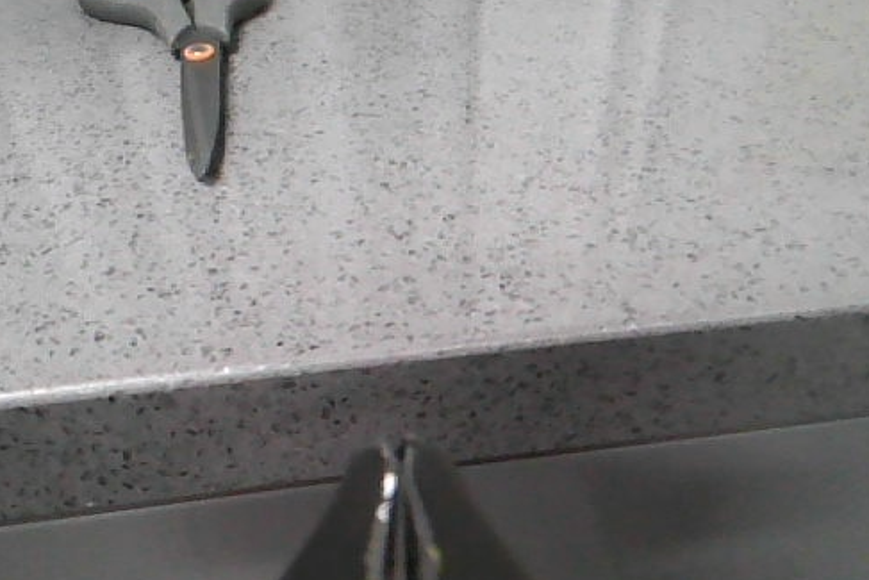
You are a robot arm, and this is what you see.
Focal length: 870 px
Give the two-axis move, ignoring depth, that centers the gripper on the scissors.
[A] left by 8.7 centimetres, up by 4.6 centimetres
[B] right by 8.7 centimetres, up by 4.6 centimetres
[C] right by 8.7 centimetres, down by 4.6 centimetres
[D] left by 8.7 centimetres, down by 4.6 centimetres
A
